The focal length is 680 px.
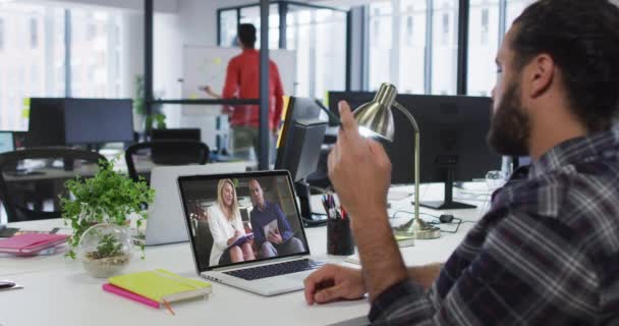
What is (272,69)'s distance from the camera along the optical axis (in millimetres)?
6062

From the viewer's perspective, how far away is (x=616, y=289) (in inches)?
37.0

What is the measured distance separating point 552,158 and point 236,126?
463 cm

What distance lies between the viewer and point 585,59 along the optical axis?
1030mm

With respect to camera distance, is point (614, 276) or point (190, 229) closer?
point (614, 276)

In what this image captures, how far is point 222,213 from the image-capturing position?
1.71 meters

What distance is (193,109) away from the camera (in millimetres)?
7770

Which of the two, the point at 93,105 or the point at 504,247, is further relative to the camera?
the point at 93,105

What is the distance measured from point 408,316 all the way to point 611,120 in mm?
447

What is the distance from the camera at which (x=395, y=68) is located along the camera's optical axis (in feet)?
29.4

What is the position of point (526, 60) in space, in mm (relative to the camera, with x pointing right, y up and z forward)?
(344, 162, 1082)

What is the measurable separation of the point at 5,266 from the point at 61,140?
2857mm

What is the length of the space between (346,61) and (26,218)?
699cm

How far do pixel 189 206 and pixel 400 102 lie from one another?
3.91 ft

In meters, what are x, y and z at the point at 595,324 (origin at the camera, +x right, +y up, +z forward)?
(0.40, -0.22, 0.95)

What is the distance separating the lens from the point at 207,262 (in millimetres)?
1644

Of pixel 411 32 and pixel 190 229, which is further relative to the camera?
pixel 411 32

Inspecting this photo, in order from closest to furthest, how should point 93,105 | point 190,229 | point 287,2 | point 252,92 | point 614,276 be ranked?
point 614,276 < point 190,229 < point 93,105 < point 252,92 < point 287,2

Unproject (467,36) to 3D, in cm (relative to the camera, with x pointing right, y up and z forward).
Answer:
(87, 70, 377)

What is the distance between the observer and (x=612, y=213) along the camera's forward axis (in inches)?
37.4

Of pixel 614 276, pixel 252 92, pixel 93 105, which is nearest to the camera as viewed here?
pixel 614 276

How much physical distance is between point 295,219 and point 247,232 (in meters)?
0.17

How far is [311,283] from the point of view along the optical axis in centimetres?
143
